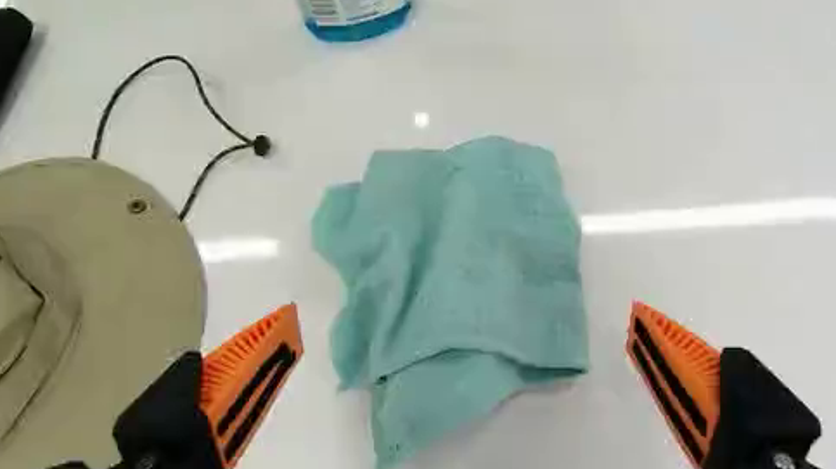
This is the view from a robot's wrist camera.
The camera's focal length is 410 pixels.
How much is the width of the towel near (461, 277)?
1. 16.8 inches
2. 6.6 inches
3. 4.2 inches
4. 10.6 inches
2. 6.6 inches

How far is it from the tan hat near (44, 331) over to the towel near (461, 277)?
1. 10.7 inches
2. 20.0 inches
1. 10.7 inches

